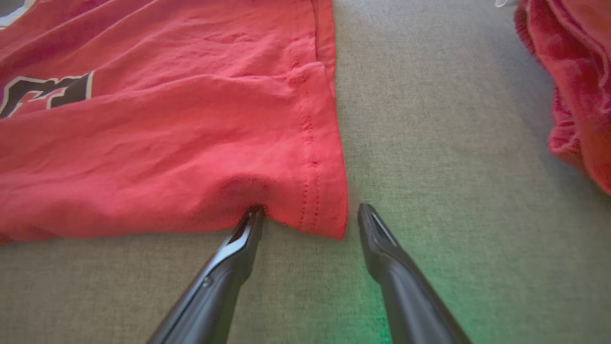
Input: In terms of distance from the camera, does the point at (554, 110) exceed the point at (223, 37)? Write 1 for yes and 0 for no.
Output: 0
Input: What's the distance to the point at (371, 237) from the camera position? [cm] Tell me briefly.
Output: Maybe 8.6 cm.
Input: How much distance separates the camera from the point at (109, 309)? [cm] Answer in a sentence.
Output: That's 10.2 cm.
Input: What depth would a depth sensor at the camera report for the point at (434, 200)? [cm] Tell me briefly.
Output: 11.1 cm, roughly.
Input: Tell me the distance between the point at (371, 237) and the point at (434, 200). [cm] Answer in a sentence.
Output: The distance is about 4.6 cm.
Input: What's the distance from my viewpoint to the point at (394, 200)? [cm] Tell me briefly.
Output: Maybe 11.2 cm.
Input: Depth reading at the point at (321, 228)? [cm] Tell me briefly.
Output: Around 10.2 cm.
